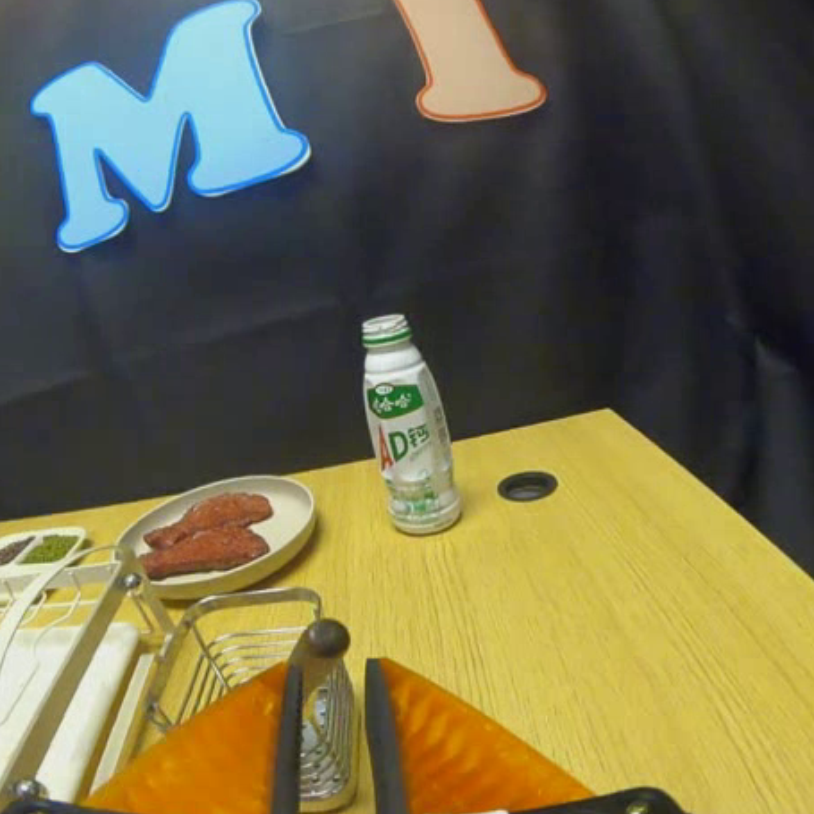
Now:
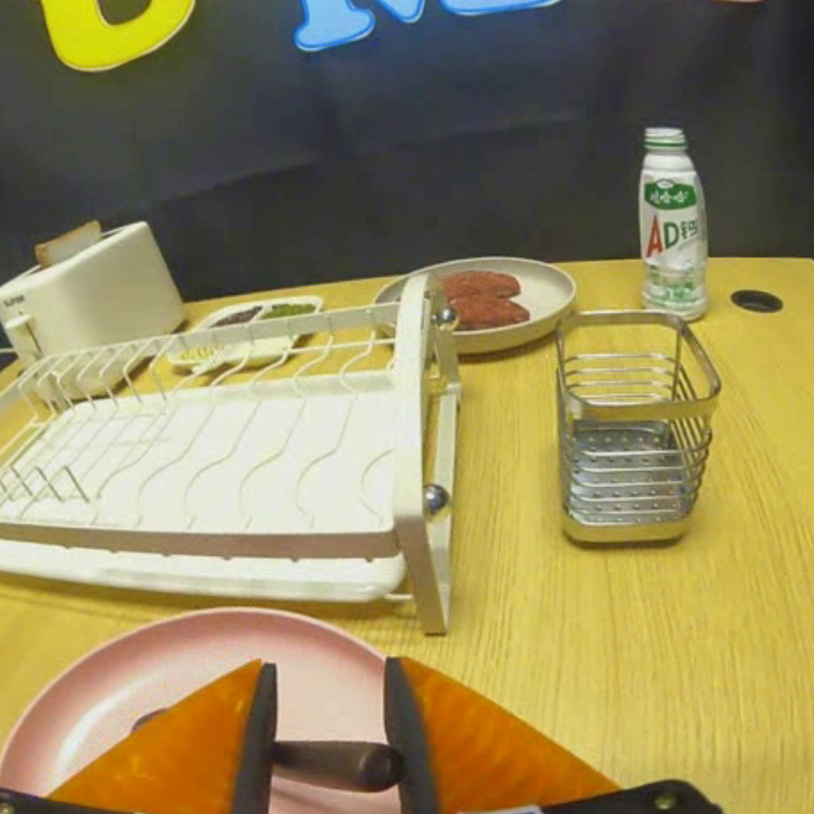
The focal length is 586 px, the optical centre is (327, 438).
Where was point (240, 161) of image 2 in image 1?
[11, 375]
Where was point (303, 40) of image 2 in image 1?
[64, 239]
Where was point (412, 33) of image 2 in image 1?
[162, 223]
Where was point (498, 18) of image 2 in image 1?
[242, 195]
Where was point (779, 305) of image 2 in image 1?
[552, 486]
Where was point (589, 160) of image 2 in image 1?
[345, 349]
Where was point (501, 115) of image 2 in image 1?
[250, 311]
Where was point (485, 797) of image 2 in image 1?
on the gripper
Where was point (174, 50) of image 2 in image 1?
out of view
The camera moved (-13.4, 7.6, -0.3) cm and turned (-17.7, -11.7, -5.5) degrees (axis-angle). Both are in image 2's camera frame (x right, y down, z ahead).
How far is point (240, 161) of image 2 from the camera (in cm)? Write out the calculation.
In image 1: (11, 375)
Lens distortion: too large to triangulate
Depth ≈ 67.9 cm
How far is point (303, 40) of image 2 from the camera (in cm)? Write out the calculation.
In image 1: (64, 239)
Lens distortion: too large to triangulate
Depth ≈ 55.0 cm
